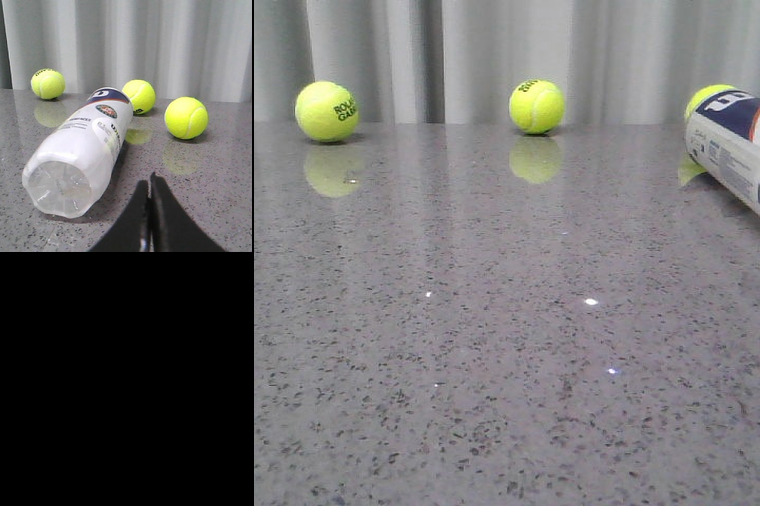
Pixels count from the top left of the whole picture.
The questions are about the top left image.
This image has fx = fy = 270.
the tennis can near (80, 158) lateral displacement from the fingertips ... 5.9 centimeters left.
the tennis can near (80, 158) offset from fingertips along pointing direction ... 10.2 centimeters.
